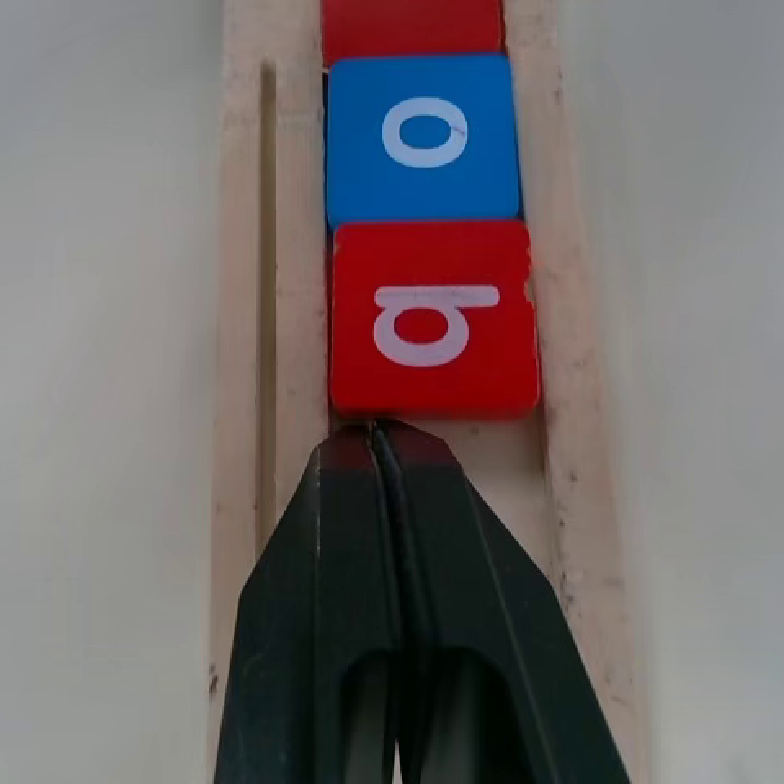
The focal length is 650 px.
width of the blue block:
3.1 cm
